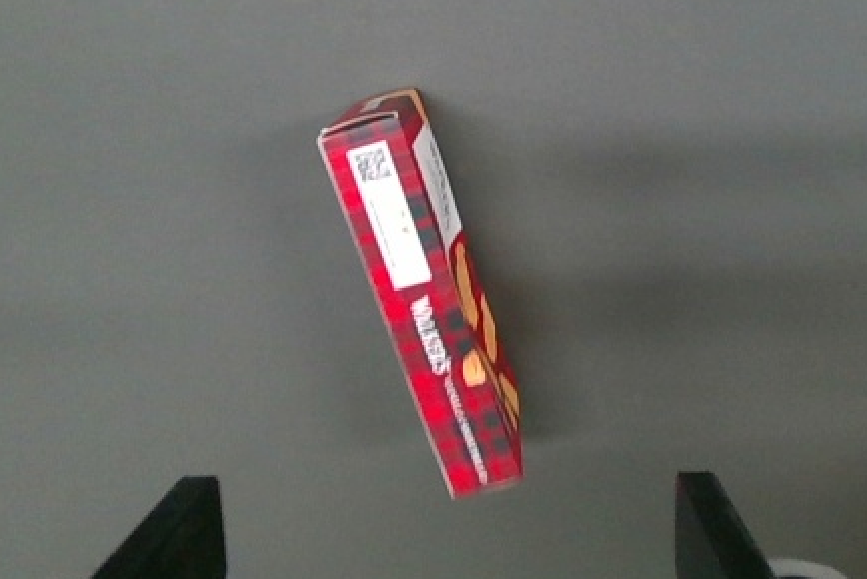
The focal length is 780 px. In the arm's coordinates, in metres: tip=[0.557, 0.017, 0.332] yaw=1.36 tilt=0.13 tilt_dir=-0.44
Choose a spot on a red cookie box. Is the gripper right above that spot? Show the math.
Red cookie box: at (425, 297)
Spot straight below the gripper: (492, 162)
Error right in the image ≈ -0.032 m
Error up in the image ≈ -0.051 m
Image right, in the arm's axes = (cos(yaw), sin(yaw)) = (cos(1.36), sin(1.36)) = (0.209, 0.978)
Image up, in the arm's axes = (-sin(yaw), cos(yaw)) = (-0.978, 0.209)
Move = error right · image right + error up · image up = -0.032 · (0.209, 0.978) + (-0.051) · (-0.978, 0.209) = (0.043, -0.042) m
New position = tip + move = (0.557, 0.017) + (0.043, -0.042) = (0.600, -0.025) m
Distance to move = √(0.043² + (-0.042)²) = 0.060 m
Lined up (within 0.02 m)? 0.060 ≥ 0.02, so no
